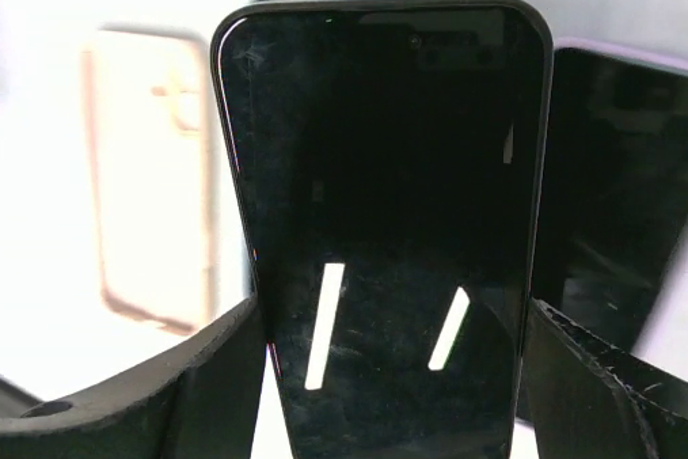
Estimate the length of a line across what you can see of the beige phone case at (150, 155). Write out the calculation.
Real size ≈ 15.5 cm
Endpoints: (143, 33), (160, 325)
Size in pixels = √((160 - 143)² + (325 - 33)²) = 292 px
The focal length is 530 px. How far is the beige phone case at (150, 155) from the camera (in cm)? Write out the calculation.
Distance = focal length · real size / size in pixels = 530 · 15.5 / 292 = 28.1 cm
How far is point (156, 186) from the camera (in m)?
0.275
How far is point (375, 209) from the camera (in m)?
0.126
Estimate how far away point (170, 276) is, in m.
0.289
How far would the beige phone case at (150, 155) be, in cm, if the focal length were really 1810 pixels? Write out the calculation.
Distance = focal length · real size / size in pixels = 1810 · 15.5 / 292 = 96.1 cm
